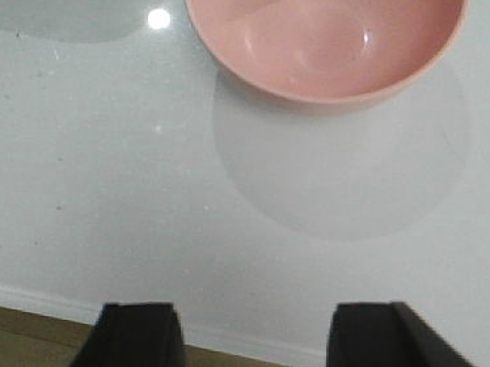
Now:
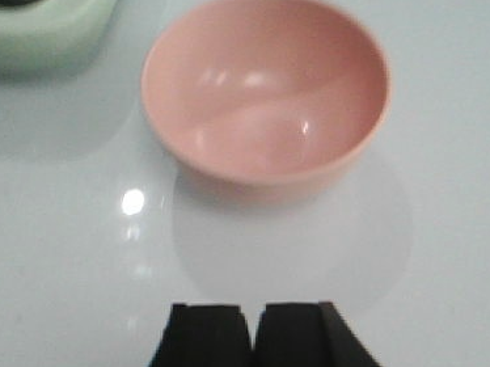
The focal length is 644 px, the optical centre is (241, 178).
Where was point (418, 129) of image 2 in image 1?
[482, 29]
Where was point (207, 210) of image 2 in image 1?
[249, 108]
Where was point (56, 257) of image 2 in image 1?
[93, 150]
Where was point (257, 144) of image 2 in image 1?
[306, 39]
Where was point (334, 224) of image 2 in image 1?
[381, 133]
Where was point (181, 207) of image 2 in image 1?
[222, 104]
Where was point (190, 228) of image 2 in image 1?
[231, 128]
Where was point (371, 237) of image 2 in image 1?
[418, 150]
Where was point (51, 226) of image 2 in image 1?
[87, 115]
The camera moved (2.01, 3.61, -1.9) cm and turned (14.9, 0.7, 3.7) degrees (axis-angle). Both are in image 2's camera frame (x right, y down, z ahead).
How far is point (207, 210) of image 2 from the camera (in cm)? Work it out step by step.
In image 1: (249, 108)
Lens distortion: small
Without the rotation = (249, 108) rotated by (-14.9, -0.7, -3.7) degrees = (242, 276)
Shift in y = 276 − 210 = 66 px
Pixels from centre = 276 − 178 = 98 px
Depth = (focal length × move down − pixels from centre × move ahead) ÷ shift = (644 × 3.61 − 98 × (-1.9)) ÷ 66 = (2324.84 − (-186.2)) ÷ 66 = 2511.04 ÷ 66 = 38.0 cm
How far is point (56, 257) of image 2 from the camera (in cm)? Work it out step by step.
In image 1: (93, 150)
Lens distortion: small
Without the rotation = (93, 150) rotated by (-14.9, -0.7, -3.7) degrees = (85, 330)
Shift in y = 330 − 257 = 73 px
Pixels from centre = 330 − 178 = 152 px
Depth = (focal length × move down − pixels from centre × move ahead) ÷ shift = (644 × 3.61 − 152 × (-1.9)) ÷ 73 = (2324.84 − (-288.8)) ÷ 73 = 2613.64 ÷ 73 = 35.8 cm
